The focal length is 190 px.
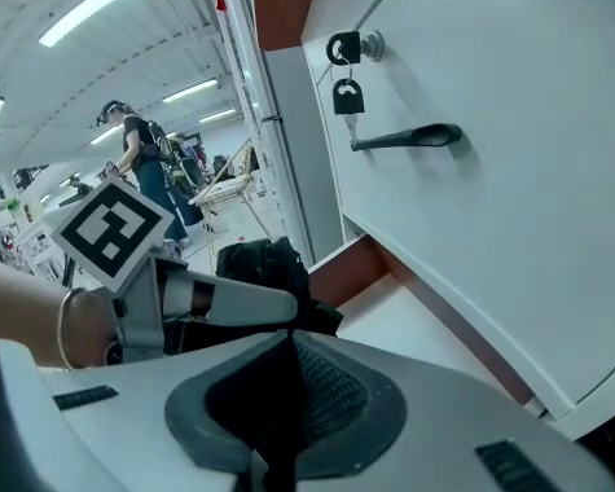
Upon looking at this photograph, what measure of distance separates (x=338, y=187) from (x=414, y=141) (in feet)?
0.65

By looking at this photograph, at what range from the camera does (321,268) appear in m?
0.31

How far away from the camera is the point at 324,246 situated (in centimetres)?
73.2

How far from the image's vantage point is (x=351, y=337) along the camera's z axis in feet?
0.94

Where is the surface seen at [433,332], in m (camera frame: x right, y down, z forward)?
(0.169, 0.116, 0.230)

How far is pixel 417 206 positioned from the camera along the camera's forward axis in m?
0.13

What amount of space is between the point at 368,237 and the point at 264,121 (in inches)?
18.37

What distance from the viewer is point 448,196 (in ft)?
0.32

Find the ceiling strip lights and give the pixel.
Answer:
(93,7)

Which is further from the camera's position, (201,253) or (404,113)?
(201,253)

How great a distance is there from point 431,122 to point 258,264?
0.16 m

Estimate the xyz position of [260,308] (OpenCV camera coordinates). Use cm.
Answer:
(-3.4, 4.7, 13.9)

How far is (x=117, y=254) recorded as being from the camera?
8.5 cm

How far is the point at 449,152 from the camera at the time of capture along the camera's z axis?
0.275 ft

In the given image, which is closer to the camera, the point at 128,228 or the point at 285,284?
the point at 128,228

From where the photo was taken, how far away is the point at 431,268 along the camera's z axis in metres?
0.13

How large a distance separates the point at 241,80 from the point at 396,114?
1.16 meters

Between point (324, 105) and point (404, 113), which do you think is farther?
point (324, 105)
